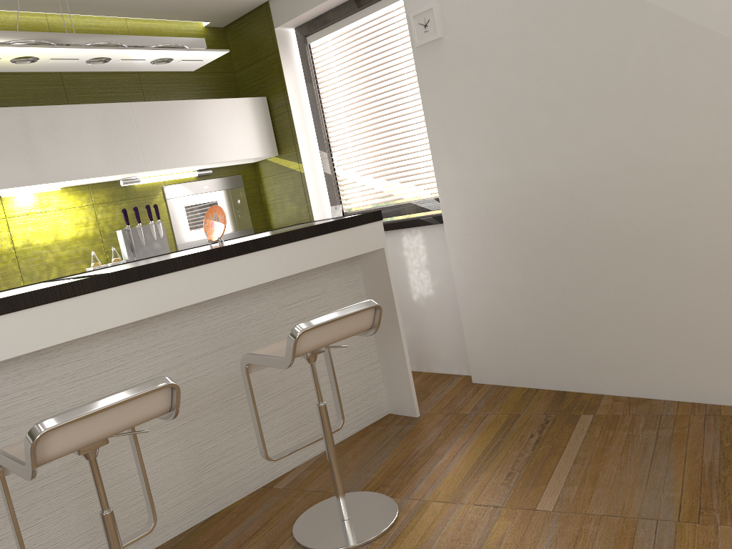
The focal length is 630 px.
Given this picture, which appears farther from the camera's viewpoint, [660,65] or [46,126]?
[46,126]

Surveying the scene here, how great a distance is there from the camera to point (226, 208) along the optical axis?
4740mm

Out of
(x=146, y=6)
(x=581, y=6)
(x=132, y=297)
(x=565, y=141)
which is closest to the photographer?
(x=132, y=297)

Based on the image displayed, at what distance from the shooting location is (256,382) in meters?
2.95

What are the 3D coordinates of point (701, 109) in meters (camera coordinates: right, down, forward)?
(1.39, -0.68, 2.63)

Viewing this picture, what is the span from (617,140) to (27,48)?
96.8 inches

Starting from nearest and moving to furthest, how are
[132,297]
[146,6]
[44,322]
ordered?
[44,322] → [132,297] → [146,6]

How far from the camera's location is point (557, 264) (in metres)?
3.24

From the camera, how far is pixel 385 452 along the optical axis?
3048 millimetres

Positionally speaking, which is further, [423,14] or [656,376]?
[423,14]

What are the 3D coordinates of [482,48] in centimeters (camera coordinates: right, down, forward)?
(60, -116, 326)

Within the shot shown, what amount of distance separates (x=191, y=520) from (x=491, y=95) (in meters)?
2.48

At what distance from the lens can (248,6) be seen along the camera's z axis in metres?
4.45

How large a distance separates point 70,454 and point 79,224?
2.04 meters

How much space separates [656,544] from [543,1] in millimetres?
2354

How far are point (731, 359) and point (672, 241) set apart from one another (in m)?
0.57

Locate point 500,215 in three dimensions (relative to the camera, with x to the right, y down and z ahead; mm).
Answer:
(724, -317, 3406)

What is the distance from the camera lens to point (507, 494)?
244 cm

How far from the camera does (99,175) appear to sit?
3764mm

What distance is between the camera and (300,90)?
4.60 meters

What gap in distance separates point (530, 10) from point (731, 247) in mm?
1425

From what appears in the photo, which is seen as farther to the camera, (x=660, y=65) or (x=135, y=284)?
(x=660, y=65)

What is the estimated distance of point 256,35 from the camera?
4594 mm
